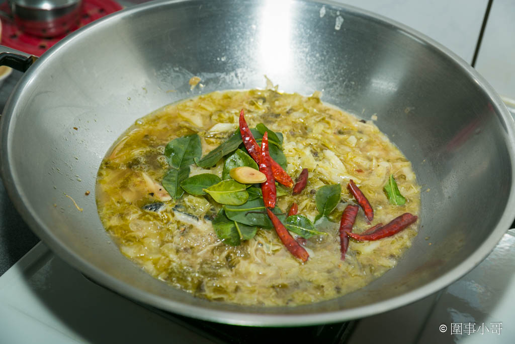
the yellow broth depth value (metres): 0.521
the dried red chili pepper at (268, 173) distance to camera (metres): 0.556
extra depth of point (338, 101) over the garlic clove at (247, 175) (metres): 0.128
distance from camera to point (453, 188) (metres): 0.563
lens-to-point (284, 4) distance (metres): 0.664
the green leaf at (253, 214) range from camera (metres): 0.529
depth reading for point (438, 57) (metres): 0.607
